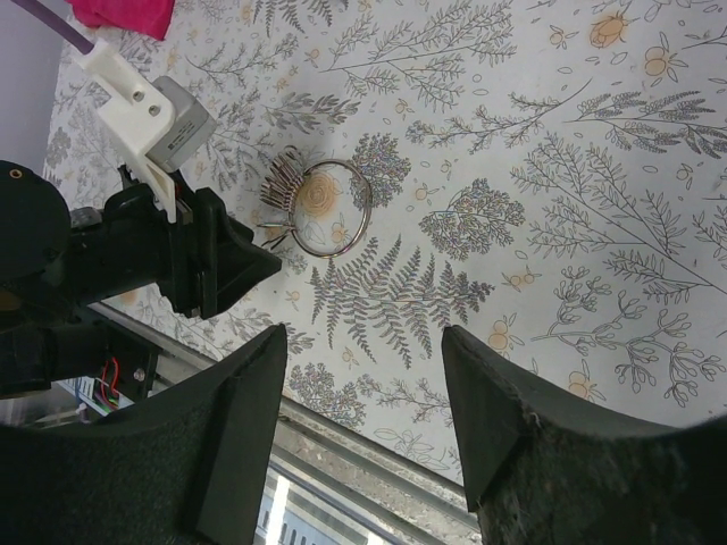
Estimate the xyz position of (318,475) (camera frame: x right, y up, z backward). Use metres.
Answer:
(-0.042, -0.168, -0.377)

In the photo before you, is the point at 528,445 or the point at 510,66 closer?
the point at 528,445

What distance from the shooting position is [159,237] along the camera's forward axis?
0.285 m

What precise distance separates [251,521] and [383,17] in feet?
1.215

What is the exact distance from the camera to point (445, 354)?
5.87 inches

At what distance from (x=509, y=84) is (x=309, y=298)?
0.744ft

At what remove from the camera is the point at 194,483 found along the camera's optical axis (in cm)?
7.1

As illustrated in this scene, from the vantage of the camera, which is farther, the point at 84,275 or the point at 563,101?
the point at 563,101

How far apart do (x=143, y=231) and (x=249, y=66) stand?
9.25 inches

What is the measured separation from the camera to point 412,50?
0.343 m

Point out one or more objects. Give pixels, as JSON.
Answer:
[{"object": "keyring", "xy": [366, 209]}]

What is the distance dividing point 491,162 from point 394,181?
7.6 centimetres

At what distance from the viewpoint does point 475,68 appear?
318 millimetres

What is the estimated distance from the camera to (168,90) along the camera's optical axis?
0.784ft

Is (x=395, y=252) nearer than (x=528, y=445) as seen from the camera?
No

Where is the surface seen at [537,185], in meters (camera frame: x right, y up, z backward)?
(0.113, 0.061, -0.294)

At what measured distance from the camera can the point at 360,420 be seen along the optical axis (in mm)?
358

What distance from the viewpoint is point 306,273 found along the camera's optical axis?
390 mm
